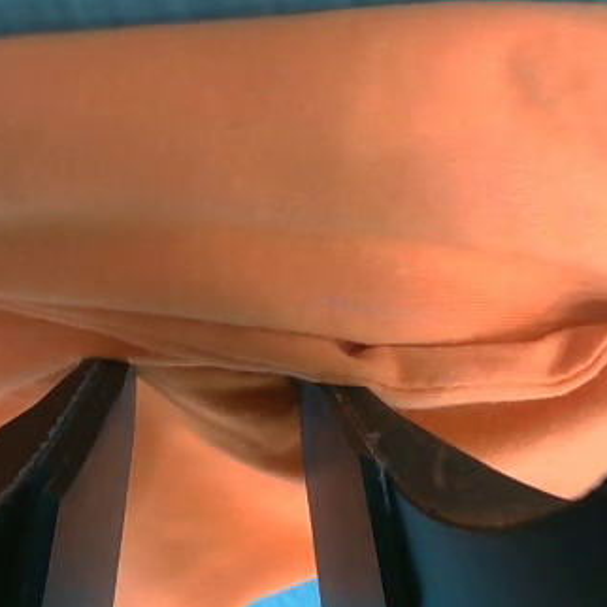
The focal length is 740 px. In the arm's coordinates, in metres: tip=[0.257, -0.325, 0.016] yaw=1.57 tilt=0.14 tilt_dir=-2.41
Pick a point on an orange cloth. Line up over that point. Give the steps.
Orange cloth: at (541, 223)
Going straight down, the gripper lands at: (215, 360)
Gap right in the image ≈ 0.051 m
Gap up in the image ≈ 0.044 m
Image right, in the arm's axes = (cos(yaw), sin(yaw)) = (cos(1.57), sin(1.57)) = (0.001, 1.000)
Image up, in the arm's axes = (-sin(yaw), cos(yaw)) = (-1.000, 0.001)
Move = gap right × image right + gap up × image up = 0.051 × (0.001, 1.000) + 0.044 × (-1.000, 0.001) = (-0.044, 0.051) m
Target = tip + move = (0.257, -0.325) + (-0.044, 0.051) = (0.213, -0.274) m
Length of the move = √((-0.044)² + 0.051²) = 0.067 m
Already lined up (within 0.02 m)? 0.067 ≥ 0.02, so no
